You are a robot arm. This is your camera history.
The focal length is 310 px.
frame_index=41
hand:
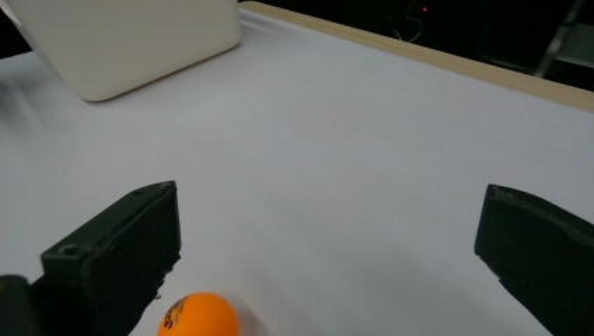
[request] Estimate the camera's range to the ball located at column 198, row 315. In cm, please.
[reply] approx. 14.9 cm
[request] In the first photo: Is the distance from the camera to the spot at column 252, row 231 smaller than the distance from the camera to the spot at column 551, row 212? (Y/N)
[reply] N
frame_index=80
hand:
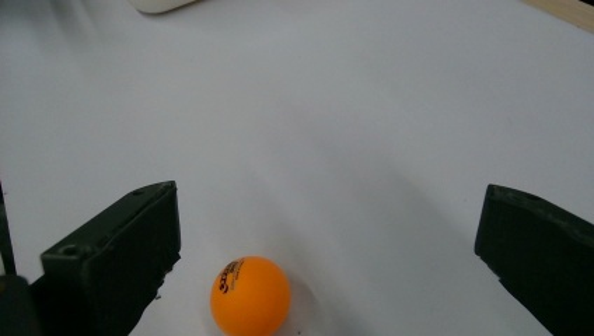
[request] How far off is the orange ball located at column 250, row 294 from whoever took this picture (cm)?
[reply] approx. 14.1 cm
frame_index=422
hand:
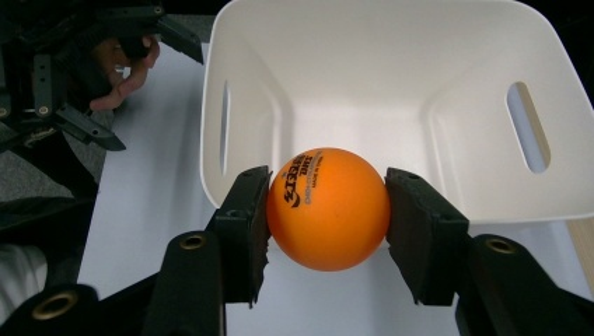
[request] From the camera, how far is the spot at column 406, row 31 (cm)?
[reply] approx. 27.3 cm
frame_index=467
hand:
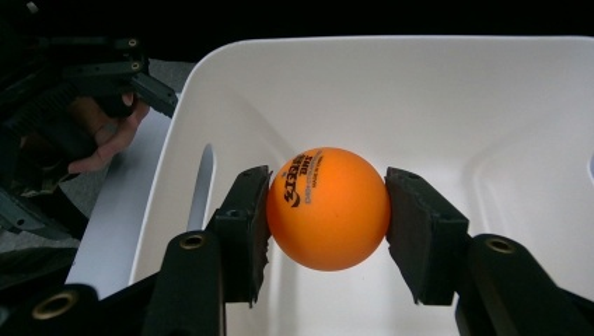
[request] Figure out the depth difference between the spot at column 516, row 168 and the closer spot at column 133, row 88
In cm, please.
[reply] approx. 4.9 cm
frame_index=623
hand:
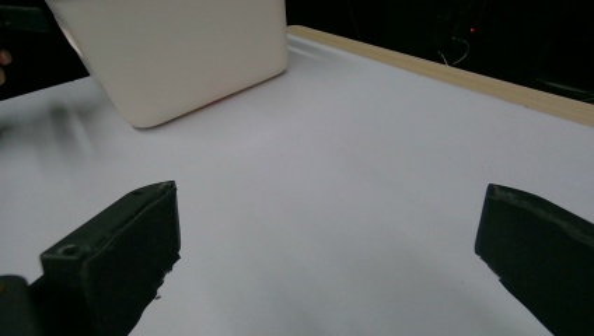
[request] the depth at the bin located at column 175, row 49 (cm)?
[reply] approx. 33.3 cm
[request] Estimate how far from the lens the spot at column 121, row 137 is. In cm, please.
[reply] approx. 36.1 cm
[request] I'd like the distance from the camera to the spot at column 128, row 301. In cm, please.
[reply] approx. 6.6 cm
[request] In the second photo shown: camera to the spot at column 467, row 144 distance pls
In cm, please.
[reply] approx. 22.6 cm
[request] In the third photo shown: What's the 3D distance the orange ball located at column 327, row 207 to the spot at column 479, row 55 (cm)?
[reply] approx. 29.2 cm
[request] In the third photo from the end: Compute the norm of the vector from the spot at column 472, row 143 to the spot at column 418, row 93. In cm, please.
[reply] approx. 8.1 cm
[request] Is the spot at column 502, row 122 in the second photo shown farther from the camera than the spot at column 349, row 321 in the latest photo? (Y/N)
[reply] Y
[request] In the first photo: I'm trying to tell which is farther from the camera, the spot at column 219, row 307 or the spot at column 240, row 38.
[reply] the spot at column 240, row 38
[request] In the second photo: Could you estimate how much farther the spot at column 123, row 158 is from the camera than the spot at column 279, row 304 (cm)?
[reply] approx. 8.6 cm
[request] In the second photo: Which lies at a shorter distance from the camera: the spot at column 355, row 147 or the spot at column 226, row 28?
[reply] the spot at column 355, row 147
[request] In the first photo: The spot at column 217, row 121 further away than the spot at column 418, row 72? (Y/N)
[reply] N
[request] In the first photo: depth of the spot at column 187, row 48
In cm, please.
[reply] approx. 40.0 cm
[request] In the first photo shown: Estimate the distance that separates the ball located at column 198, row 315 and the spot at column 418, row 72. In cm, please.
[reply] approx. 36.4 cm
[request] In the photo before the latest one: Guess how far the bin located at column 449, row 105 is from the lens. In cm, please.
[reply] approx. 23.2 cm
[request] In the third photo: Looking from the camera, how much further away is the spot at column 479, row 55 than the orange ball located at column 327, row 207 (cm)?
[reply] approx. 20.8 cm
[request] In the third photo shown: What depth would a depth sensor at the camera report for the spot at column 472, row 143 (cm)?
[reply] approx. 31.9 cm
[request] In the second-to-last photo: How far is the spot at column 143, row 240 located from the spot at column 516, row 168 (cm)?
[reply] approx. 28.3 cm
